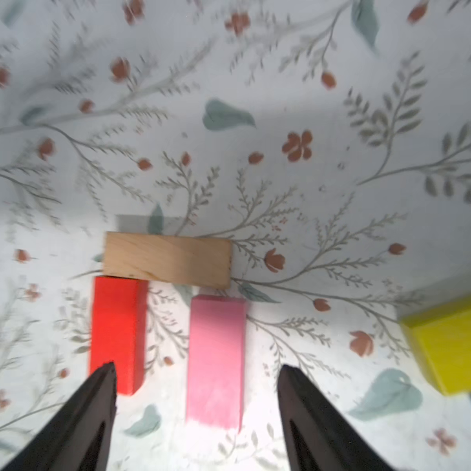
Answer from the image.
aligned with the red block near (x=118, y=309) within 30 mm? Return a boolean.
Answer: False
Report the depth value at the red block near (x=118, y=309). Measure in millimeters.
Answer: 151 mm.
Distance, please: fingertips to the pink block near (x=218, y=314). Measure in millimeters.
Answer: 43 mm.
